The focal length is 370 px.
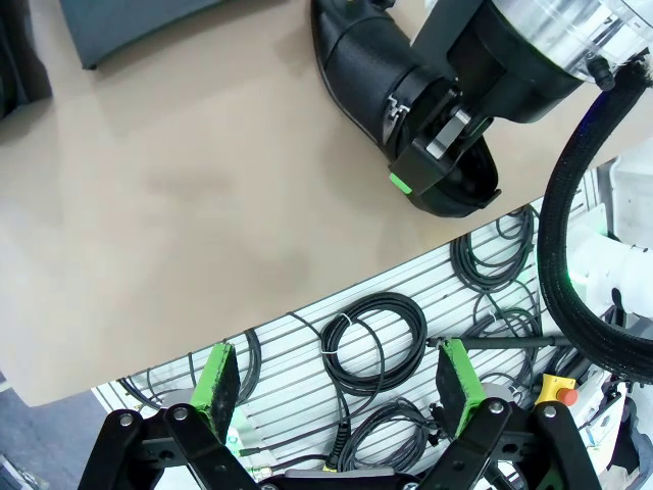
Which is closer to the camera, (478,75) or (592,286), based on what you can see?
(478,75)

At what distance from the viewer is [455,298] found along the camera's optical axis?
603mm

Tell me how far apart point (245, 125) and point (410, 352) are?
450mm

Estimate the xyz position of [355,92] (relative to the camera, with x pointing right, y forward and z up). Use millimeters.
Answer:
(27, 307, 139)

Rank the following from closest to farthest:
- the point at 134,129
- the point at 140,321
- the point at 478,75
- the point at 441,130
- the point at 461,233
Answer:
the point at 478,75 → the point at 441,130 → the point at 134,129 → the point at 140,321 → the point at 461,233

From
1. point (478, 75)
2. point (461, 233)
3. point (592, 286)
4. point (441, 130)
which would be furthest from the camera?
point (592, 286)

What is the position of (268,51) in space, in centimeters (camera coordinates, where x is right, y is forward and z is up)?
(-5.7, 33.0, 19.8)

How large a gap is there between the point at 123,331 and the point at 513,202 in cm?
49.2

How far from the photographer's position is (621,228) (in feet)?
4.916

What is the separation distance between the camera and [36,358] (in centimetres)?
34.6

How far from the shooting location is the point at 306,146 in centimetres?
35.9

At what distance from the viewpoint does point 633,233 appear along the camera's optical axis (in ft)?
4.689

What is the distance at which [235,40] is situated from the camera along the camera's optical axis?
0.320m

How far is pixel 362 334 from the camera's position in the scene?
57.8 centimetres

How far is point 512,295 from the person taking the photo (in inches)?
24.90

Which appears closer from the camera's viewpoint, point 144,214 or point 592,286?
point 144,214

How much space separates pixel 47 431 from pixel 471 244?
1932mm

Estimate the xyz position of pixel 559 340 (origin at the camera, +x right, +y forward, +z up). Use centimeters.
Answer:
(49.2, 65.1, -19.1)

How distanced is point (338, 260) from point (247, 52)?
237 mm

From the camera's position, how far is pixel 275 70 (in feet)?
1.101

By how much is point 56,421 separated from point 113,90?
1.696 metres

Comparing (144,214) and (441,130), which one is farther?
(144,214)

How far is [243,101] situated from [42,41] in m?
0.256
